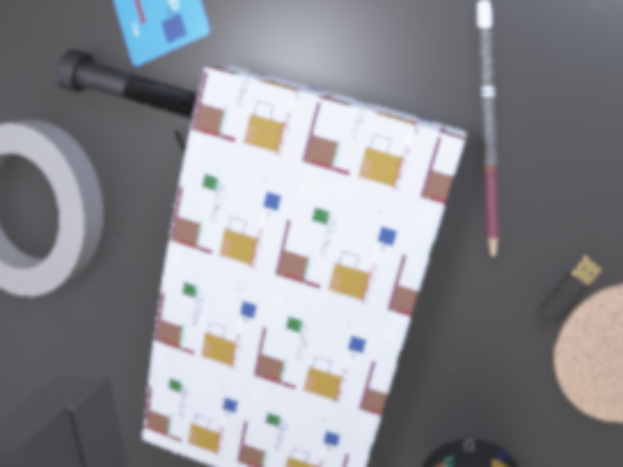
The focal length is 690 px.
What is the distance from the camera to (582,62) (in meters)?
0.342

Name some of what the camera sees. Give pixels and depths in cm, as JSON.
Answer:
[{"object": "bolt", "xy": [122, 83], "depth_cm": 38.9}, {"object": "USB stick", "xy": [569, 289], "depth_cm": 36.2}, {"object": "pencil", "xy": [489, 124], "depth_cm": 35.6}, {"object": "box", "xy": [292, 280], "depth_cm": 36.9}]

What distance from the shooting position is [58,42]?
41.5 centimetres

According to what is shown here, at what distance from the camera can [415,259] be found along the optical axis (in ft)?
1.146

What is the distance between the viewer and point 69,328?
46.3 cm

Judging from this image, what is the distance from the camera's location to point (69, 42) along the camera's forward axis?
1.356 feet
